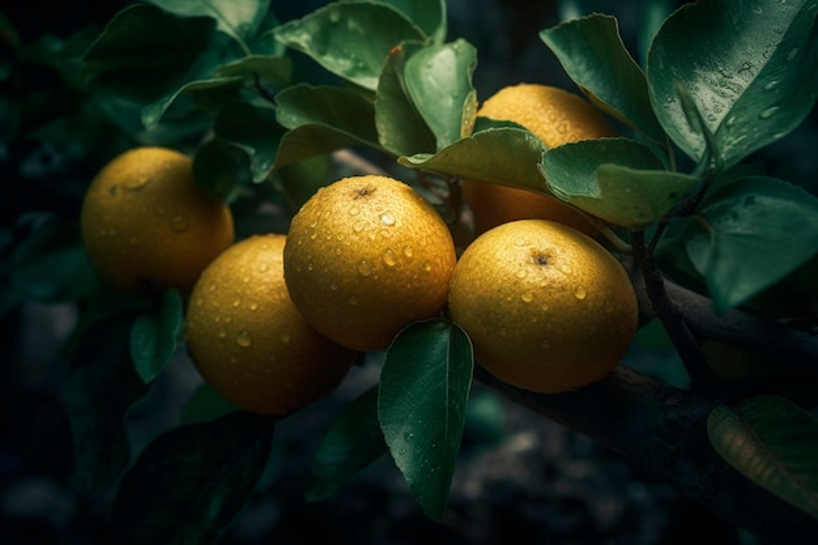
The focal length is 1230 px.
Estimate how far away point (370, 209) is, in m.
0.500
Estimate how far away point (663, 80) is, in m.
0.495
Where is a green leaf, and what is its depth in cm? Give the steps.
Pixel: (425, 407)
Endpoints: (425, 511), (427, 320)
Size in the image = √((427 - 425)² + (511 - 320)²) = 191 px
Physical size ≈ 7.7 cm
Depth = focal length · physical size / size in the image = 1230 · 7.7 / 191 = 49.6 cm
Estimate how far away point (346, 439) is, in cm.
57.9
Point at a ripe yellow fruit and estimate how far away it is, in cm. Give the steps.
Pixel: (542, 305)
Endpoints: (460, 259), (625, 350)
Size in the image = √((625 - 460)² + (350 - 259)²) = 188 px
Physical size ≈ 7.4 cm
Depth = focal length · physical size / size in the image = 1230 · 7.4 / 188 = 48.4 cm
